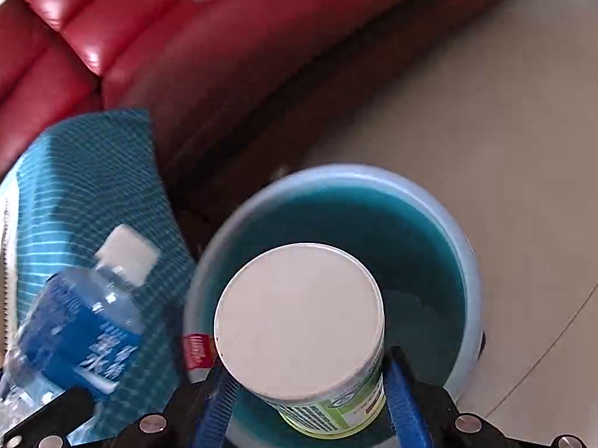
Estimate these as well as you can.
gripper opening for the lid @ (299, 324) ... 51 mm
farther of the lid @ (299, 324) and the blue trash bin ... the blue trash bin
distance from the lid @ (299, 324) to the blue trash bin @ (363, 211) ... 215 mm
